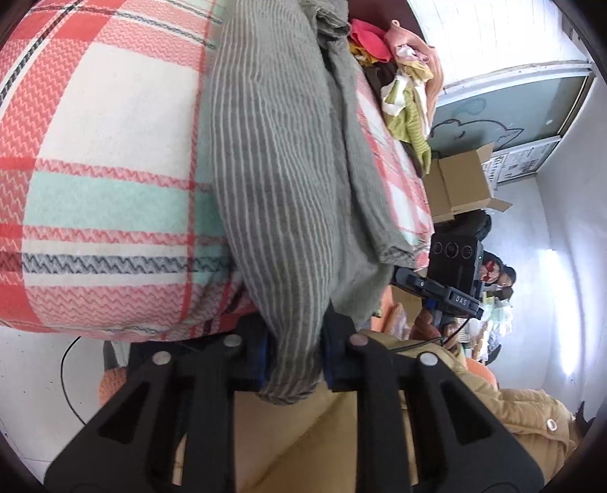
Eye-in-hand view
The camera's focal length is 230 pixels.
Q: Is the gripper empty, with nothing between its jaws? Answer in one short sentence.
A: No, there is striped fabric between its jaws.
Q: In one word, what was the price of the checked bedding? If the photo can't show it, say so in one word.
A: Unknown
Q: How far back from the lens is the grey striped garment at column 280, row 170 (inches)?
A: Around 3.7 in.
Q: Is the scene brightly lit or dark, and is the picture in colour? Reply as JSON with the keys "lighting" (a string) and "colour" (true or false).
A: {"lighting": "bright", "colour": true}
